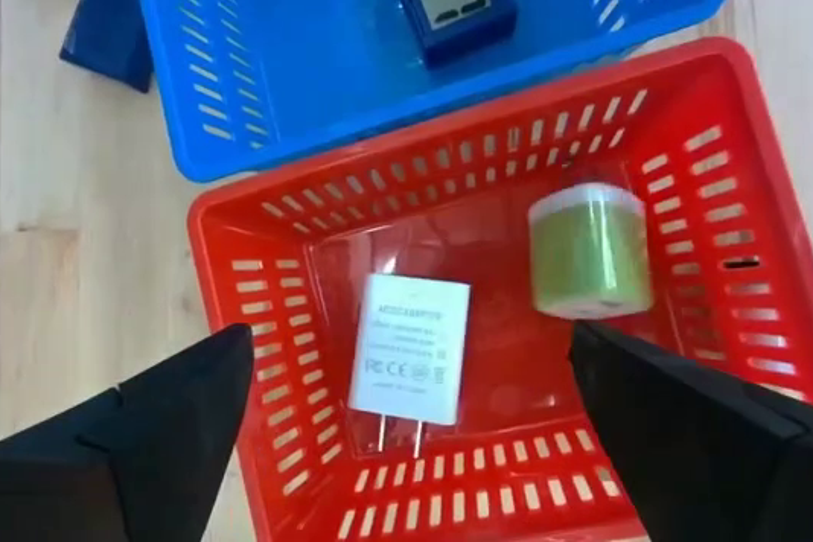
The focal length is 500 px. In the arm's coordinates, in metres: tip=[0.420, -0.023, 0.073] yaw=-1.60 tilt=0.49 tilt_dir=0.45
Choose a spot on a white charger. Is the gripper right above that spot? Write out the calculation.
White charger: pixel (410, 349)
Spot straight below the gripper: (450, 336)
Error right in the image: about -0.013 m
Error up in the image: about -0.004 m
Image right, in the arm's axes = (cos(yaw), sin(yaw)) = (cos(-1.60), sin(-1.60)) = (-0.029, -1.000)
Image up, in the arm's axes = (-sin(yaw), cos(yaw)) = (1.000, -0.029)
Move = error right * image right + error up * image up = -0.013 * (-0.029, -1.000) + (-0.004) * (1.000, -0.029) = (-0.004, 0.013) m
Goal = tip + move = (0.420, -0.023) + (-0.004, 0.013) = (0.416, -0.010) m
Length of the move = sqrt((-0.004)^2 + 0.013^2) = 0.014 m
Lined up (within 0.02 m)? 0.014 < 0.02, so yes
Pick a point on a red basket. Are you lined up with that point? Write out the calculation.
Red basket: pixel (745, 268)
Spot straight below the gripper: (450, 336)
Error right in the image: about 0.082 m
Error up in the image: about 0.020 m
Image right, in the arm's axes = (cos(yaw), sin(yaw)) = (cos(-1.60), sin(-1.60)) = (-0.029, -1.000)
Image up, in the arm's axes = (-sin(yaw), cos(yaw)) = (1.000, -0.029)
Move = error right * image right + error up * image up = 0.082 * (-0.029, -1.000) + 0.020 * (1.000, -0.029) = (0.018, -0.083) m
Goal = tip + move = (0.420, -0.023) + (0.018, -0.083) = (0.438, -0.106) m
Length of the move = sqrt(0.018^2 + (-0.083)^2) = 0.085 m
Lined up (within 0.02 m)? 0.085 >= 0.02, so no
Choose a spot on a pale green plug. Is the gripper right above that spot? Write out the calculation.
Pale green plug: pixel (591, 251)
Spot straight below the gripper: (450, 336)
Error right in the image: about 0.044 m
Error up in the image: about 0.026 m
Image right, in the arm's axes = (cos(yaw), sin(yaw)) = (cos(-1.60), sin(-1.60)) = (-0.029, -1.000)
Image up, in the arm's axes = (-sin(yaw), cos(yaw)) = (1.000, -0.029)
Move = error right * image right + error up * image up = 0.044 * (-0.029, -1.000) + 0.026 * (1.000, -0.029) = (0.025, -0.045) m
Goal = tip + move = (0.420, -0.023) + (0.025, -0.045) = (0.445, -0.068) m
Length of the move = sqrt(0.025^2 + (-0.045)^2) = 0.051 m
Lined up (within 0.02 m)? 0.051 >= 0.02, so no
